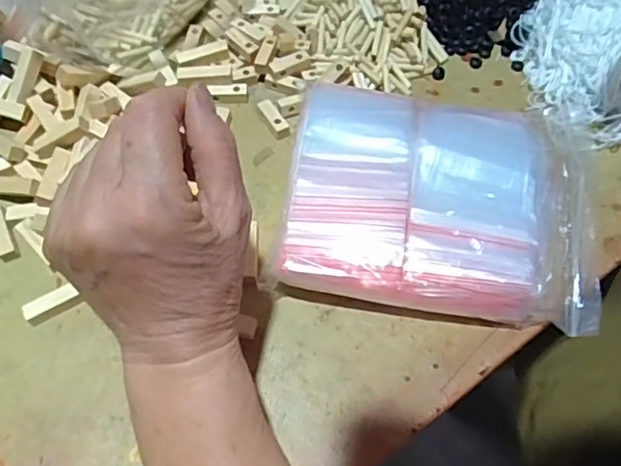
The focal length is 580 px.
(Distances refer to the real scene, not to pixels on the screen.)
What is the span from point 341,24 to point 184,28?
0.424ft

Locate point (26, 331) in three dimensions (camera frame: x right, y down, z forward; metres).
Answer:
(-0.171, 0.059, 0.352)

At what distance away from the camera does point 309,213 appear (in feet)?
1.196

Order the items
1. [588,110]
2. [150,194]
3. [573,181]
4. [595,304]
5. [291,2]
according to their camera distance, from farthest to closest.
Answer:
[291,2] → [588,110] → [573,181] → [595,304] → [150,194]

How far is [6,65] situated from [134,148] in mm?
272

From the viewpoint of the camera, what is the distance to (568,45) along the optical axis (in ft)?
1.486

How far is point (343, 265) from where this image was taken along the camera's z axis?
346mm

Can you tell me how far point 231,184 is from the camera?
0.854 feet

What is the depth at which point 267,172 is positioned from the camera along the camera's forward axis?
1.379 feet

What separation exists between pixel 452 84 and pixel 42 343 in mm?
350

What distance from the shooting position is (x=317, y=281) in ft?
1.143

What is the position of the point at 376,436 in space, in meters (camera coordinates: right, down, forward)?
(0.037, 0.115, 0.330)

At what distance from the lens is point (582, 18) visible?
452 mm

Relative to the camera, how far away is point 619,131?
0.424 metres

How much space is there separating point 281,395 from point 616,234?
9.70 inches

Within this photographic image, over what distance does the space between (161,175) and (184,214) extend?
1.8 cm

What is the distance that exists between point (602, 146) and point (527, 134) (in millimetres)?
63

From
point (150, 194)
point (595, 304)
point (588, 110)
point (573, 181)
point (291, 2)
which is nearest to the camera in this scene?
point (150, 194)

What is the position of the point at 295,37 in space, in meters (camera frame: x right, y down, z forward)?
(-0.012, -0.154, 0.460)

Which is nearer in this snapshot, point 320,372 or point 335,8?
point 320,372

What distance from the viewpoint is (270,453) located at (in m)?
0.270

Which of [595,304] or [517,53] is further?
[517,53]

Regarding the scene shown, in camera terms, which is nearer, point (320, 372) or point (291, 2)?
point (320, 372)
